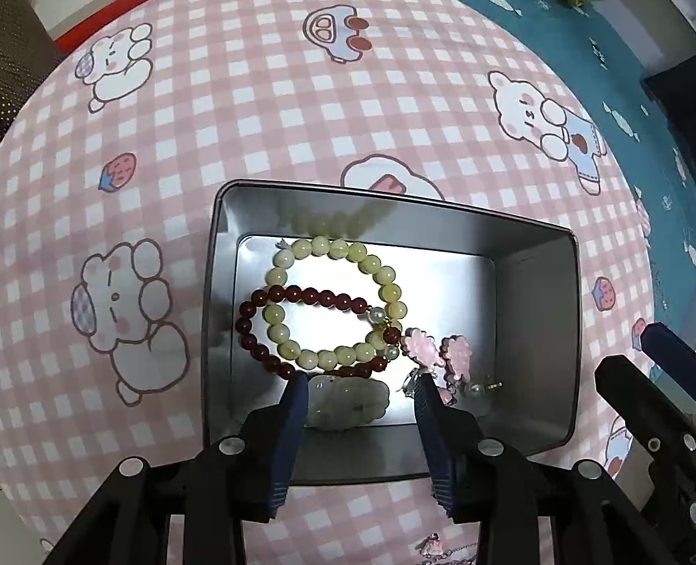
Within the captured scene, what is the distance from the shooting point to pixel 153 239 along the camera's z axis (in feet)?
0.503

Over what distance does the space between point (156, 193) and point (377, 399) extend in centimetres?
15.5

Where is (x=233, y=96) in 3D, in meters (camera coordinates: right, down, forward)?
(-0.068, -0.109, 0.171)

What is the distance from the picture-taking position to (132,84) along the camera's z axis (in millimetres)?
159

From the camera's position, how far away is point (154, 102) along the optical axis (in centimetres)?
16.1

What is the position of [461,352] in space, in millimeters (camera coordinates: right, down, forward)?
(60, 37, 173)

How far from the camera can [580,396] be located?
19.3 centimetres

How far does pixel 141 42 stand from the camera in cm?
16.3

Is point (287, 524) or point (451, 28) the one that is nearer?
point (287, 524)

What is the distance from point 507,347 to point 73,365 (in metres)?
0.236

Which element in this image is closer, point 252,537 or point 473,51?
point 252,537

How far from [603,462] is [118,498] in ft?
1.021

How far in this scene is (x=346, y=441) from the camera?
0.443ft

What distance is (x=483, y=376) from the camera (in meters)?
0.178

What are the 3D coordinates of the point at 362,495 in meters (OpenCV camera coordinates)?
(0.007, 0.113, 0.157)

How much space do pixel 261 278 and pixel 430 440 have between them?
0.108m

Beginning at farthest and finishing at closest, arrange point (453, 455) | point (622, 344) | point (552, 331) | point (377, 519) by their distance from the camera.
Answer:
point (622, 344) → point (377, 519) → point (552, 331) → point (453, 455)

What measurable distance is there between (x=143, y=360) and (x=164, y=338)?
17mm

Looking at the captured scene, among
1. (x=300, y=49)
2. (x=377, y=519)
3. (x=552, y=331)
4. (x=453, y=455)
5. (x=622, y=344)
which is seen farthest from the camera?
(x=622, y=344)

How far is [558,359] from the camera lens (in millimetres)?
128

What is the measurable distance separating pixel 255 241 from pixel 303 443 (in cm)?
9.5

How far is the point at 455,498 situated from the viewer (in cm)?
6.1

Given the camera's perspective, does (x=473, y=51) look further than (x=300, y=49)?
Yes
